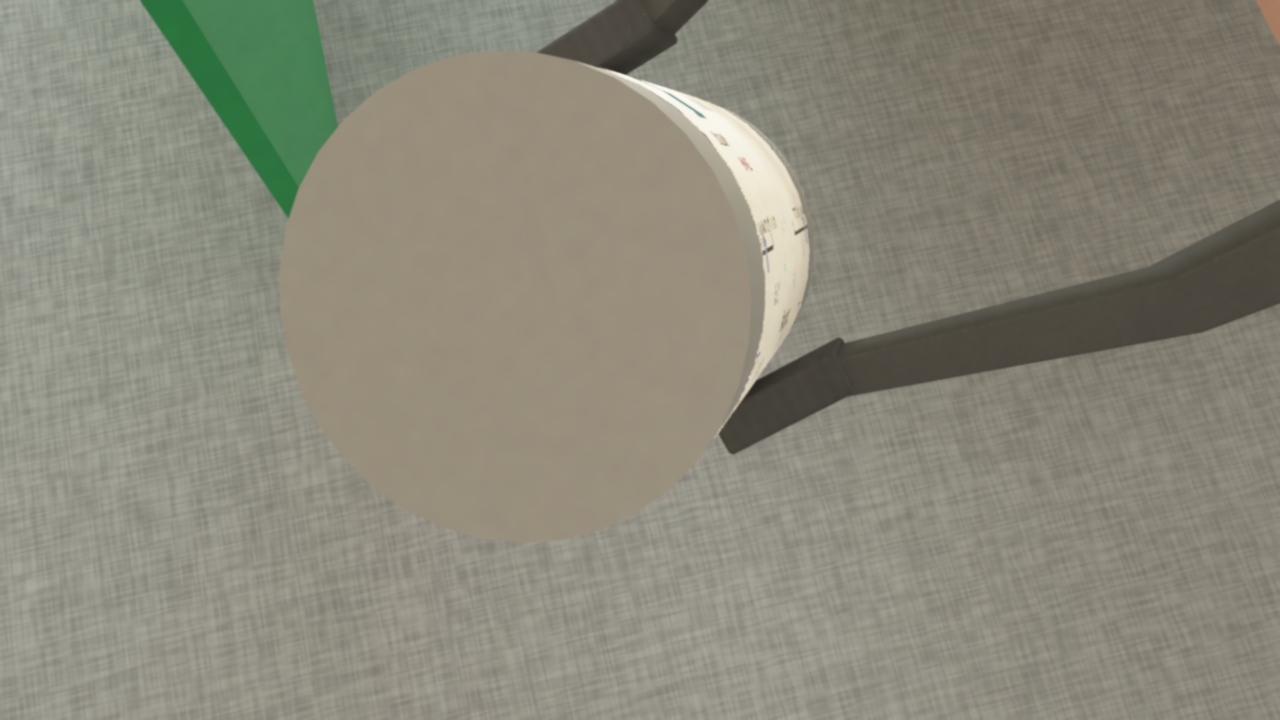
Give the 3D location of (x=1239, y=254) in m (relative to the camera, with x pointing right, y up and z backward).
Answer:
(0.093, 0.016, -0.188)

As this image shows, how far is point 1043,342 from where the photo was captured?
0.197 meters

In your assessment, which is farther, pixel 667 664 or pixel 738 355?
pixel 667 664

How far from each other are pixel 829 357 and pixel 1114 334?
0.045 meters

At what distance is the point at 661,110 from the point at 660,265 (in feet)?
0.060

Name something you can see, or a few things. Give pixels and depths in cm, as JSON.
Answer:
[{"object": "bottle", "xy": [537, 289], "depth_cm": 15.0}]

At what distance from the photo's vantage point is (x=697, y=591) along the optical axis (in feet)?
3.408

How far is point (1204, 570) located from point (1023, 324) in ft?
3.165

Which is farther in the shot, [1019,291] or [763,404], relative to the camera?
[1019,291]

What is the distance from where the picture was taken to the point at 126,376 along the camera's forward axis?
109.5 centimetres

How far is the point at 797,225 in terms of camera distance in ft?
0.686

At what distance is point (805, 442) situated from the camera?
1.078 m

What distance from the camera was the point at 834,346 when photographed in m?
0.214

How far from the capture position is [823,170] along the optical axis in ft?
3.793

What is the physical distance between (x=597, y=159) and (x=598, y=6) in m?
1.113

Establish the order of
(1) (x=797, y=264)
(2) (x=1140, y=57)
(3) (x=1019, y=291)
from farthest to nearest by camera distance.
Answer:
(2) (x=1140, y=57) > (3) (x=1019, y=291) > (1) (x=797, y=264)

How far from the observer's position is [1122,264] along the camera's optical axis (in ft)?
3.700

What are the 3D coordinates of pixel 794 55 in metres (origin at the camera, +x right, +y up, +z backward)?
(0.152, 0.299, -1.193)
